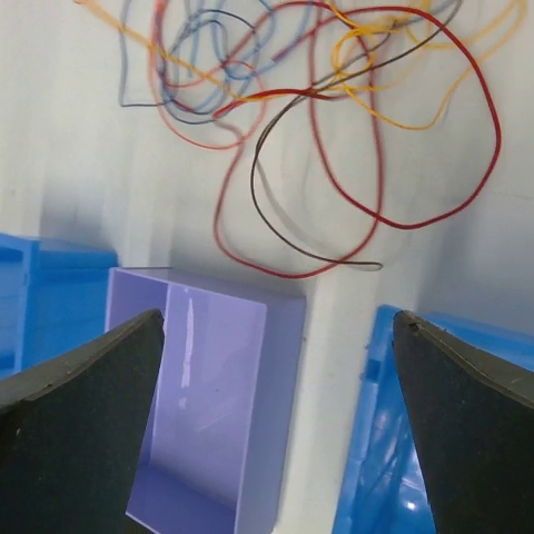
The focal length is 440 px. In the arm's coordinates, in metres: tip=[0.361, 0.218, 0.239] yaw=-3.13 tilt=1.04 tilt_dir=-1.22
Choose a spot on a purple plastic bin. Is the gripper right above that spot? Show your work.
Purple plastic bin: pixel (211, 462)
Spot straight below the gripper: (376, 309)
Gap right in the image ≈ -0.209 m
Gap up in the image ≈ -0.157 m
Image right, in the arm's axes = (cos(yaw), sin(yaw)) = (cos(-3.13), sin(-3.13)) = (-1.000, -0.012)
Image up, in the arm's axes = (-sin(yaw), cos(yaw)) = (0.012, -1.000)
Move = gap right × image right + gap up × image up = -0.209 × (-1.000, -0.012) + (-0.157) × (0.012, -1.000) = (0.207, 0.160) m
Goal = tip + move = (0.361, 0.218) + (0.207, 0.160) = (0.568, 0.378) m
Distance to move = √(0.207² + 0.160²) = 0.262 m
Lined up (within 0.02 m)? 0.262 ≥ 0.02, so no
